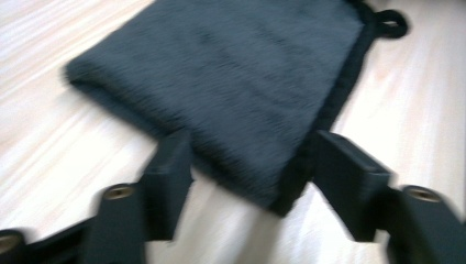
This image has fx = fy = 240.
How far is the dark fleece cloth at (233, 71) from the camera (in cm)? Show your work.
Physical size ~ 14.5 cm
Edges: (127, 23), (318, 110)
Apparent size = sqrt((318 - 127)**2 + (110 - 23)**2) = 210 px
Depth = focal length * physical size / apparent size = 240 * 14.5 / 210 = 16.6 cm
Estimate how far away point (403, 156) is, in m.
0.150
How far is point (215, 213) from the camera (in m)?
0.121
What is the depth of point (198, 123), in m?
0.135
